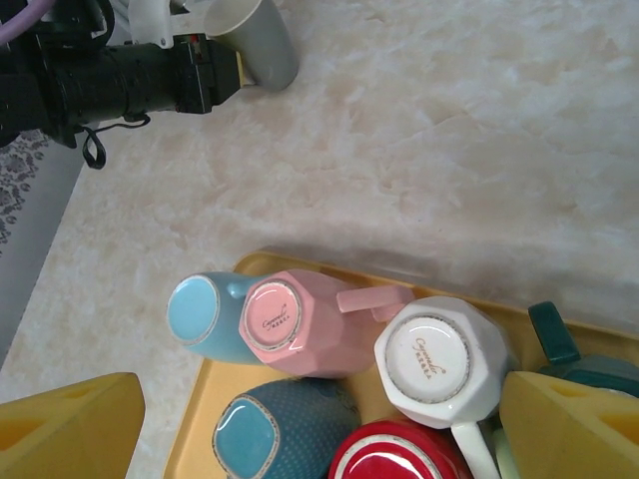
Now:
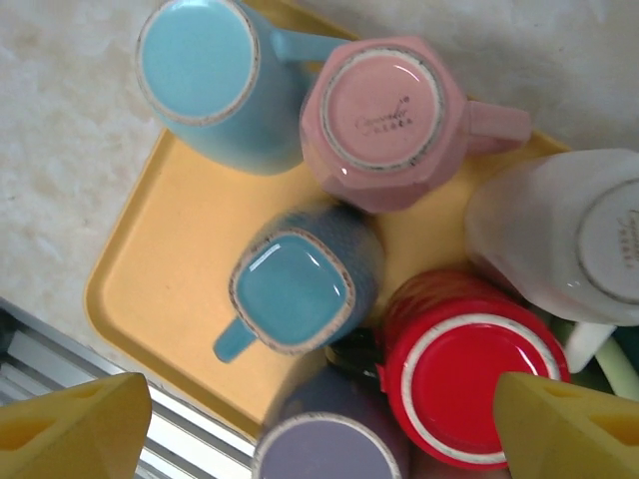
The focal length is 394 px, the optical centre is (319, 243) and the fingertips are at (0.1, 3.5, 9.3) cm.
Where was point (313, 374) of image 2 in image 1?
out of view
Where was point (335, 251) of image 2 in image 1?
[267, 405]
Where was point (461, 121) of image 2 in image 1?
[314, 310]
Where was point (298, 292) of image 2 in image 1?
[249, 439]
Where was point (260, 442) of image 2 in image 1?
out of view
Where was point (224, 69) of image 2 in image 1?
[203, 311]
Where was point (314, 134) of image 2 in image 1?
[243, 335]
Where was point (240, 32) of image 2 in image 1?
[209, 290]
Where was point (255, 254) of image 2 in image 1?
[223, 417]
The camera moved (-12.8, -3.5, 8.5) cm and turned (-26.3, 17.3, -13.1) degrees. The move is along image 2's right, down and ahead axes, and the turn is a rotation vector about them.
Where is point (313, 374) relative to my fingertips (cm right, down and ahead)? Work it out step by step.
Same point in image 1: out of view, so can't triangulate
Depth ~ 22.7 cm
Right of the camera = (x - centre x) * depth / focal length = (313 - 319) * 22.7 / 394 = -0.3 cm
Down from the camera = (y - centre y) * depth / focal length = (374 - 243) * 22.7 / 394 = 7.5 cm
From the fingertips = (right, down, depth) - fingertips = (-0.3, 7.5, 22.7) - (0.1, 3.5, 9.3) = (-0.4, 4.0, 13.4) cm
Between the fingers? no
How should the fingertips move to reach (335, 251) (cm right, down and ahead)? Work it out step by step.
Same point in image 1: (267, 405)
Lens distortion: small
With the camera's turn undone = (267, 405) rotated by (26.3, -17.3, 13.1) degrees = (128, 192)
Shift in x = 128 - 335 = -207 px
Pixels from centre = 128 - 319 = -191 px
Depth = (focal length * move right - pixels from centre * move ahead) / shift = (394 * (-12.8) - (-191) * 8.5) / (-207) = (-5043.2 - (-1623.5)) / (-207) = -3419.7 / (-207) = 16.5 cm
Right of the camera = (x - centre x) * depth / focal length = (335 - 319) * 16.5 / 394 = 0.7 cm
Down from the camera = (y - centre y) * depth / focal length = (251 - 243) * 16.5 / 394 = 0.3 cm
From the fingertips = (right, down, depth) - fingertips = (0.7, 0.3, 16.5) - (0.1, 3.5, 9.3) = (0.6, -3.2, 7.2) cm
Between the fingers? no
